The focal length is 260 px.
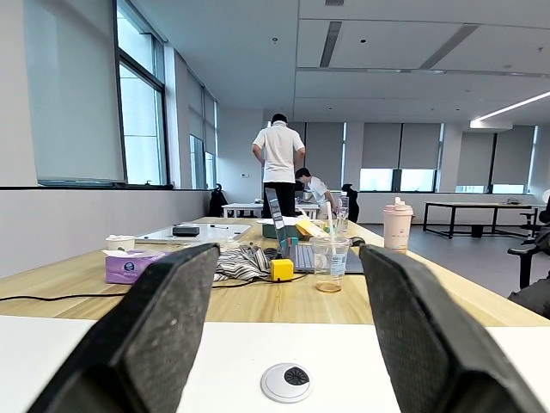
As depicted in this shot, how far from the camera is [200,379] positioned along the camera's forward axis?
0.993 ft

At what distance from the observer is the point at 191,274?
7.7 cm

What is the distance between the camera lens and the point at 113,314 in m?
0.059

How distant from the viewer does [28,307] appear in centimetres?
48.1

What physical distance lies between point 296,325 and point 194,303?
368mm

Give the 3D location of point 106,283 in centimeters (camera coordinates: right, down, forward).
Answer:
(-41.9, 13.4, 61.6)

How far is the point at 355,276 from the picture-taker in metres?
0.690

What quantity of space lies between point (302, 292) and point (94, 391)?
556 millimetres

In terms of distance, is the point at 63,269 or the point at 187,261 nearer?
the point at 187,261

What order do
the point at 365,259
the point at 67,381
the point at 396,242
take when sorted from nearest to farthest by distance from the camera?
the point at 67,381, the point at 365,259, the point at 396,242

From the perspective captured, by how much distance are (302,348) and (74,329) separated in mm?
349

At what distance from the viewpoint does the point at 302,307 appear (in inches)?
20.06

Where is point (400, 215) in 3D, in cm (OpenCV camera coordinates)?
(36.7, -3.5, 81.7)

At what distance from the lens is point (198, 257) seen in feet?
0.270

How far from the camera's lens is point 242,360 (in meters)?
0.337

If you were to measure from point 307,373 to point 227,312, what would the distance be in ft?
0.712

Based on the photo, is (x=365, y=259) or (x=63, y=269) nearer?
(x=365, y=259)

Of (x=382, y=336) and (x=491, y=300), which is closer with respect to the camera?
(x=382, y=336)

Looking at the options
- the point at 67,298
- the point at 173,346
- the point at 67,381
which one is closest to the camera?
the point at 67,381

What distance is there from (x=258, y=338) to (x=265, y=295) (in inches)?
7.12

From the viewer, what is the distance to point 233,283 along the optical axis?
2.058 feet

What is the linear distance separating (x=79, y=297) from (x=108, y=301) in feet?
0.236

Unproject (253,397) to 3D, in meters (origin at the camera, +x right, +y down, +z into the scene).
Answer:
(-0.032, 0.183, 0.280)
